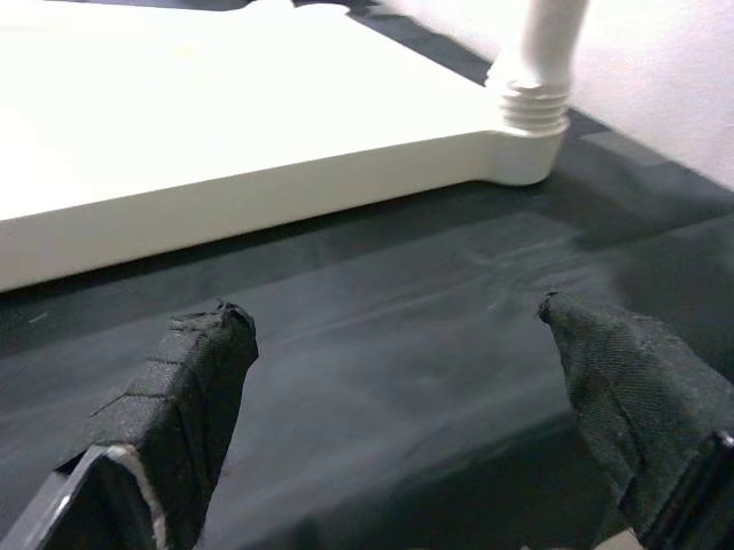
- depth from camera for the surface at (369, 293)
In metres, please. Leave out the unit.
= 0.23
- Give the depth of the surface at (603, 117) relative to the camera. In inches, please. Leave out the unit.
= 16
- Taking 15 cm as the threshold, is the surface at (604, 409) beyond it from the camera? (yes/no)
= No
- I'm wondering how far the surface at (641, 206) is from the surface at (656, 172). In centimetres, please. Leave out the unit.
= 6
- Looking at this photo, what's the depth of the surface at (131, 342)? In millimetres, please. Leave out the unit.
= 199
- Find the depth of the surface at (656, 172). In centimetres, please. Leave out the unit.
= 34
